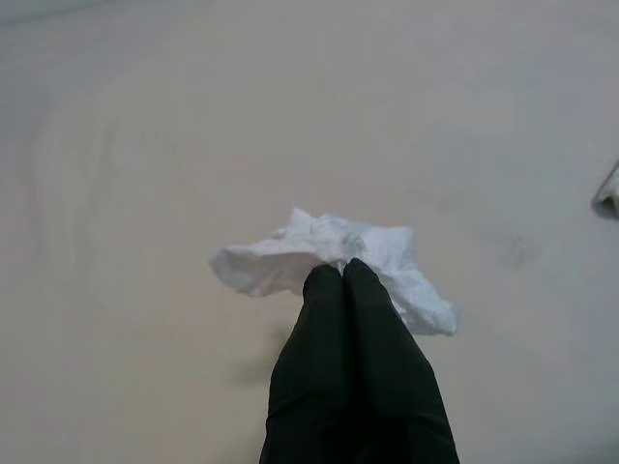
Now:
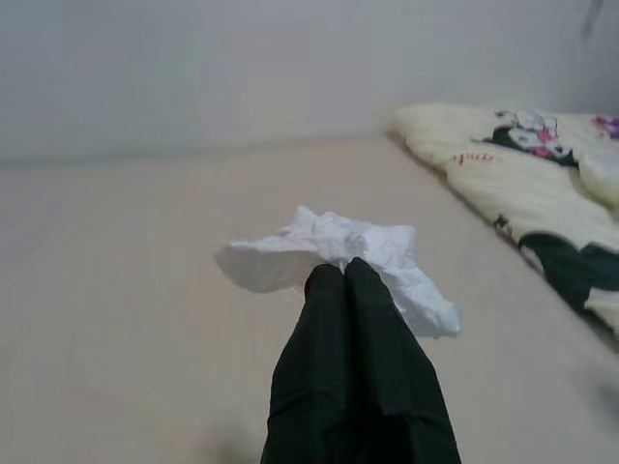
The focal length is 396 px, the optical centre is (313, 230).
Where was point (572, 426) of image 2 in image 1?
out of view
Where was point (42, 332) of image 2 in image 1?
[153, 120]
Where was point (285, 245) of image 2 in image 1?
moved
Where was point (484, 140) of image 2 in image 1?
out of view
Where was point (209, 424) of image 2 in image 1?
[336, 156]
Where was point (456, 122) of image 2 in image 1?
out of view
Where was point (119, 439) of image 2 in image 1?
[251, 176]
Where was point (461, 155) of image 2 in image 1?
out of view
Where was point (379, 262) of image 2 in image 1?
moved
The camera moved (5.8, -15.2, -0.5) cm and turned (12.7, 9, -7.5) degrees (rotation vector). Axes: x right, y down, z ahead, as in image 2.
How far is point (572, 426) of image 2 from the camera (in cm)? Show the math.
Match in image 1: out of view, so can't triangulate
Estimated depth ≈ 34.5 cm
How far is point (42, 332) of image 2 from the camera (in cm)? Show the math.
Match in image 1: (153, 120)
Lens distortion: small
Corrected for the turn = (153, 120) rotated by (-12.7, -9, 7.5) degrees = (95, 181)
Shift in y = 181 - 332 = -151 px
Pixels from centre = 181 - 230 = -49 px
Depth = (focal length · move down - pixels from centre · move ahead) / shift = (396 · (-15.2) - (-49) · (-0.5)) / (-151) = (-6019.2 - 24.5) / (-151) = -6043.7 / (-151) = 40.0 cm
